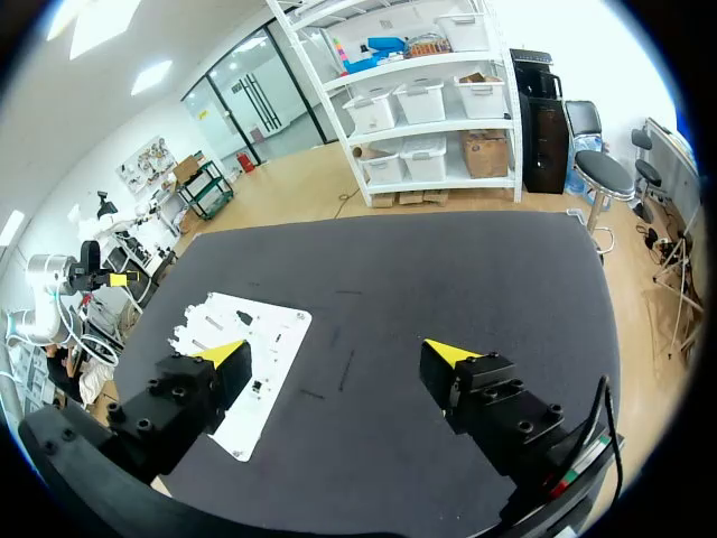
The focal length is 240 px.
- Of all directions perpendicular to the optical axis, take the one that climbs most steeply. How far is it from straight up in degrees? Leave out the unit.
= 45
